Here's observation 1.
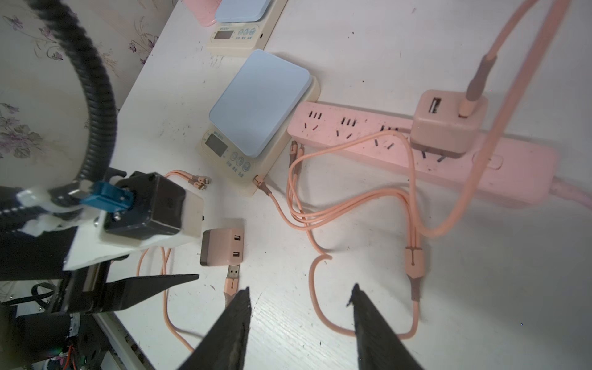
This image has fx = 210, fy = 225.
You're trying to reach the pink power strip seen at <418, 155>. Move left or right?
Right
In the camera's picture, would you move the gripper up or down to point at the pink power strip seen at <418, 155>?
Up
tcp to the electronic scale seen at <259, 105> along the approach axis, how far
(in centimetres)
23.0 cm
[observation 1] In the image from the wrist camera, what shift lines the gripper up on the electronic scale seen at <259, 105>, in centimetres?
Left by 5.4 cm, up by 5.1 cm
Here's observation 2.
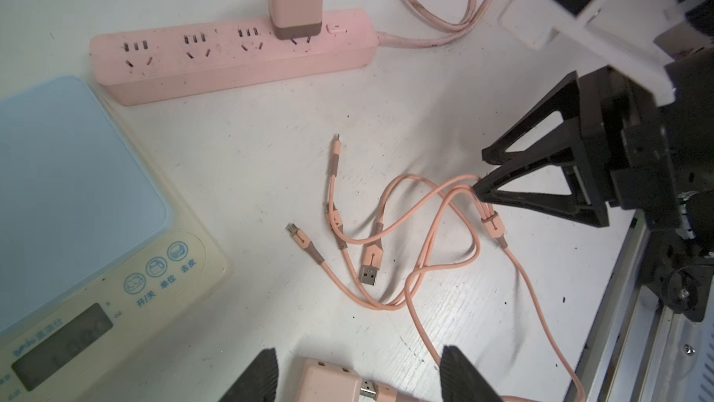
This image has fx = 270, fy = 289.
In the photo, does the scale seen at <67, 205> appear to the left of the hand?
Yes
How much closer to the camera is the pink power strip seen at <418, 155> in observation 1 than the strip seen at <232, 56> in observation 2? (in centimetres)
3.5 cm
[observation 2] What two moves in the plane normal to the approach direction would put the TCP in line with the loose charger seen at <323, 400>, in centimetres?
Left by 2.5 cm, down by 9.2 cm
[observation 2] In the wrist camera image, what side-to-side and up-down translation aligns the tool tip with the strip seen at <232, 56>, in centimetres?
Left by 10.7 cm, up by 9.4 cm
